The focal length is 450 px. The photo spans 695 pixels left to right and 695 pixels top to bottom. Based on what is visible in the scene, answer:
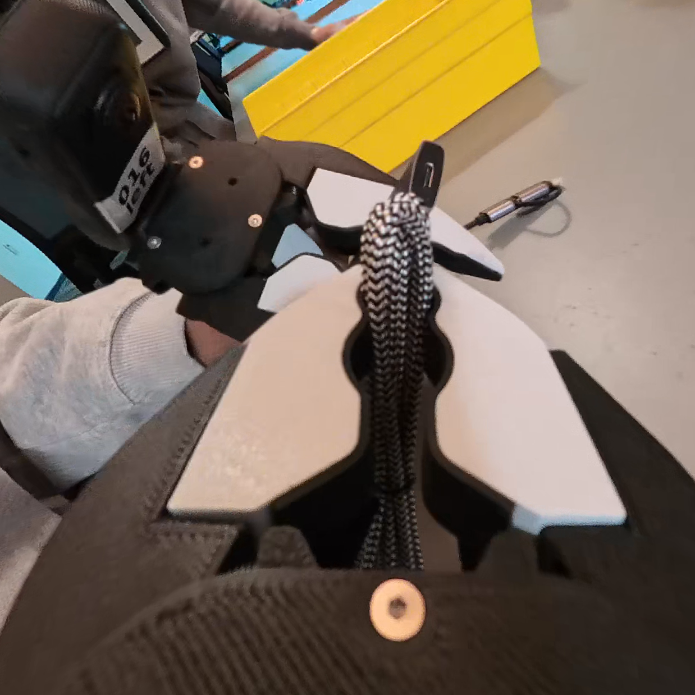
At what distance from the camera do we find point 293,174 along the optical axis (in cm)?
19.5

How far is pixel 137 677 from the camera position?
52 mm

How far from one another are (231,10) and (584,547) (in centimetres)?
123.0

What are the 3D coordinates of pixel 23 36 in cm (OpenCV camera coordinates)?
(-8.1, -7.9, 11.6)

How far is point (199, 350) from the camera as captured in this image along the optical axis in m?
0.290

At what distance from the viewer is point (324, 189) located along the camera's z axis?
0.629ft

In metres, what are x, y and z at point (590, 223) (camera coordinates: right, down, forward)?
(0.144, -0.074, 0.245)

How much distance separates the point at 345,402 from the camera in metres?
0.084

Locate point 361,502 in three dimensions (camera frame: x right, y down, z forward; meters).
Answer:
(0.003, 0.026, 0.082)

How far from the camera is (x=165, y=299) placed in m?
0.309

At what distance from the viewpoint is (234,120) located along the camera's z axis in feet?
3.403

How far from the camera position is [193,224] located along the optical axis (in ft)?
0.627

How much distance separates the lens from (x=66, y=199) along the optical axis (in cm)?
16.7
